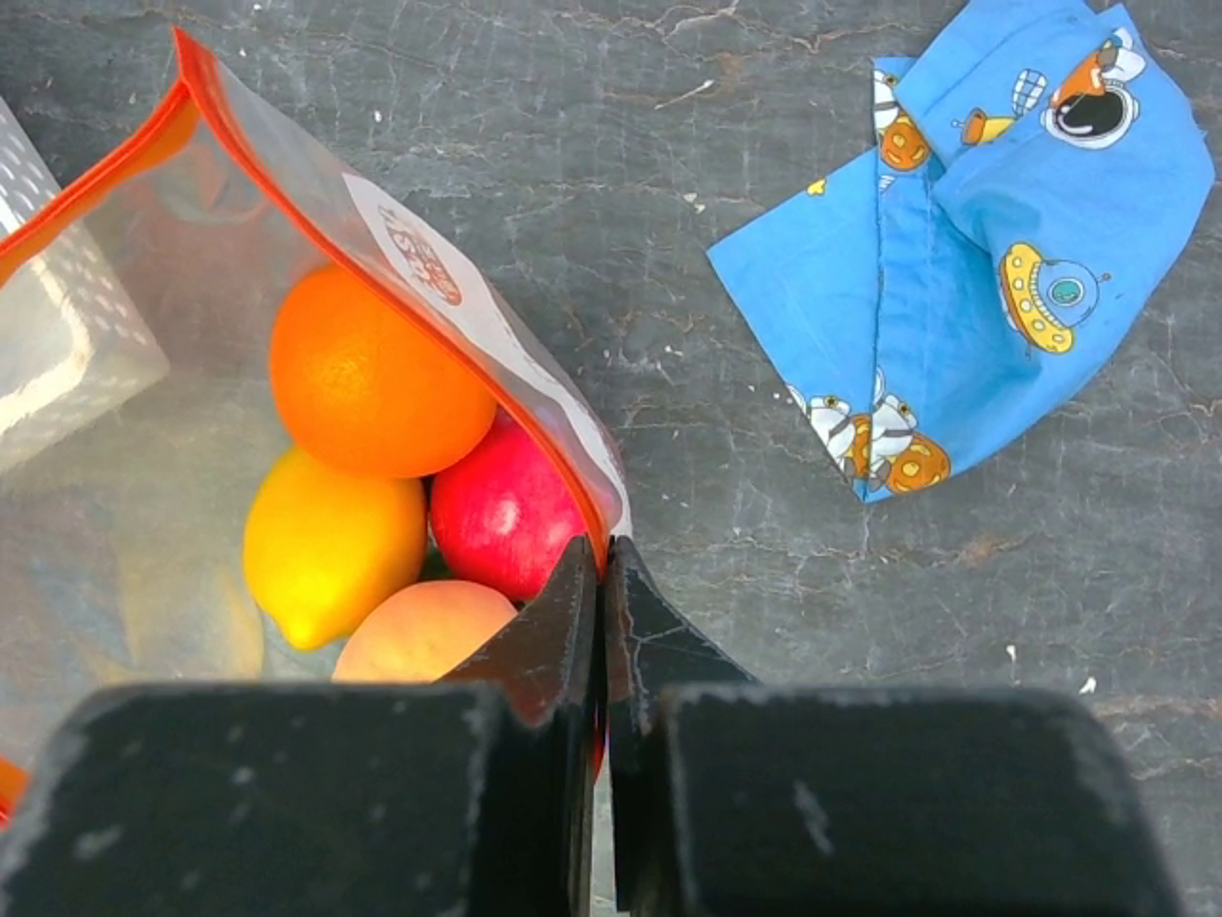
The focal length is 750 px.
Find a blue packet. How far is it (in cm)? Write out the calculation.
Pixel: (1028, 191)
Endpoints: (777, 367), (1177, 89)
Size in pixels = √((1177 − 777)² + (367 − 89)²) = 487 px
True size ≈ 23.0 cm
Distance from the camera = focal length × true size ÷ size in pixels = 750 × 23.0 ÷ 487 = 35.4 cm
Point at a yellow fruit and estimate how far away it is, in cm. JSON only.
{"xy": [337, 539], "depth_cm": 26.3}
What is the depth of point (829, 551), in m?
0.39
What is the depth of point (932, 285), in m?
0.38
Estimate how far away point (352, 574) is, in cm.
26.5
